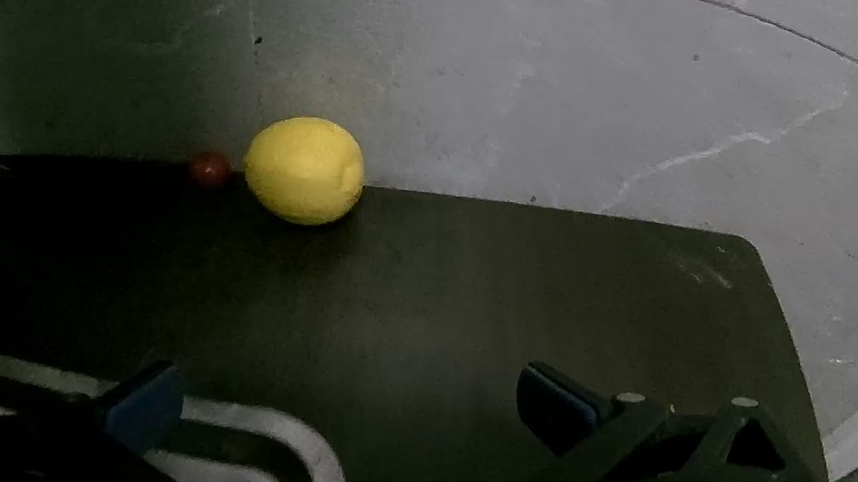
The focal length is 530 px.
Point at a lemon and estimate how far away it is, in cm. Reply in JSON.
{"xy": [305, 170], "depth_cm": 22.1}
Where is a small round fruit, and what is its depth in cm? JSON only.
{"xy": [209, 169], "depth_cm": 27.3}
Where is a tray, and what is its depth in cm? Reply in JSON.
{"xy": [275, 428], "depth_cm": 17.5}
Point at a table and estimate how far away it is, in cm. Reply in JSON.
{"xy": [487, 287], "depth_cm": 23.6}
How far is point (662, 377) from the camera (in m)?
0.202
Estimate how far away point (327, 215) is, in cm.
23.5
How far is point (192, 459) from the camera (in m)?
0.175
